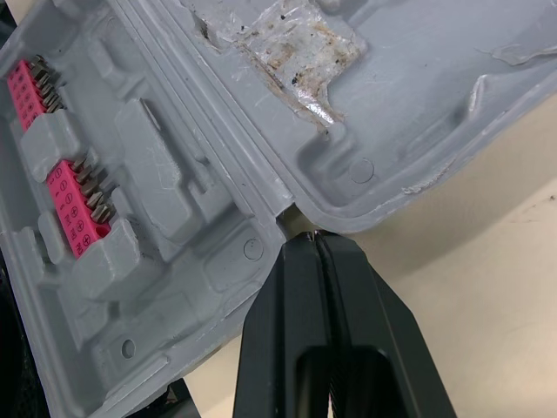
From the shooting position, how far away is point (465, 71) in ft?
0.320

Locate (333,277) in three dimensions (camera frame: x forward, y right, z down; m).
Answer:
(0.068, 0.011, 0.014)

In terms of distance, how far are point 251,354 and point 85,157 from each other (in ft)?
0.481

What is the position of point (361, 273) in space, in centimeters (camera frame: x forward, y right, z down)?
(6.9, 1.6, 1.3)

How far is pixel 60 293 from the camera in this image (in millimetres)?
153

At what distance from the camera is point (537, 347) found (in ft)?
0.328

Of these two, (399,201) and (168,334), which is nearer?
(399,201)

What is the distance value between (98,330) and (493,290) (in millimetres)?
152

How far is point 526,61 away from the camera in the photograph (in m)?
0.086

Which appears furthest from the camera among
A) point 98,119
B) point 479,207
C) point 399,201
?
point 98,119

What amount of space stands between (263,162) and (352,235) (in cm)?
4.4

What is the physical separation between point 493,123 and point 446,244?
48 mm

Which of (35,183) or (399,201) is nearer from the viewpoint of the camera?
(399,201)

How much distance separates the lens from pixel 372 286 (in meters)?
0.067

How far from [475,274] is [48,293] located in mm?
172

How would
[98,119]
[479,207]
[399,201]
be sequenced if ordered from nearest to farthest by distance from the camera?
[399,201] < [479,207] < [98,119]

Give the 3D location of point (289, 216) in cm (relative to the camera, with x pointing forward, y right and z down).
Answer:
(10.2, 0.3, 0.2)

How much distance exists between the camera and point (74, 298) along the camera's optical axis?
15.0cm

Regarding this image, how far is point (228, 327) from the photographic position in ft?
0.366

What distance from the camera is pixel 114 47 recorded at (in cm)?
16.9

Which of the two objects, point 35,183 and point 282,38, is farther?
point 35,183

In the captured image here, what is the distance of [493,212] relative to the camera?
0.107 metres

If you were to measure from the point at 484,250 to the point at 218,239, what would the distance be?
0.298ft
